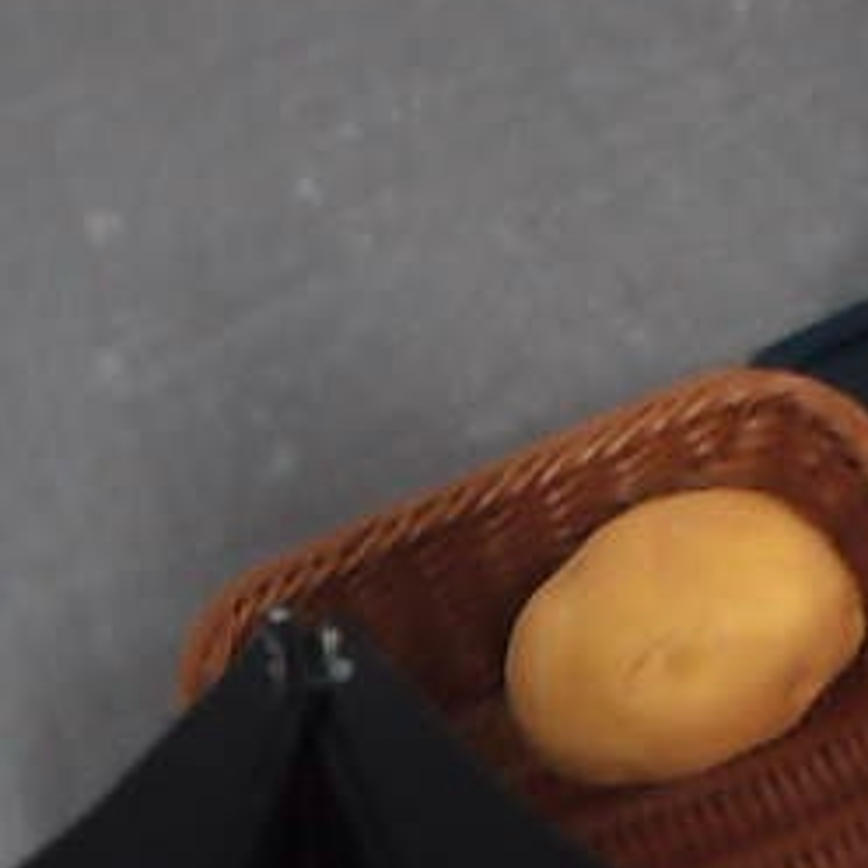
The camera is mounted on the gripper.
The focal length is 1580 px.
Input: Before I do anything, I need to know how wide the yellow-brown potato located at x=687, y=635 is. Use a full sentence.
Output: A grasp on the yellow-brown potato located at x=687, y=635 requires a jaw opening of about 8.9 cm.
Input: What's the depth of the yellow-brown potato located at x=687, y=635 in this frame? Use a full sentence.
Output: The yellow-brown potato located at x=687, y=635 is at a depth of 38.3 cm.
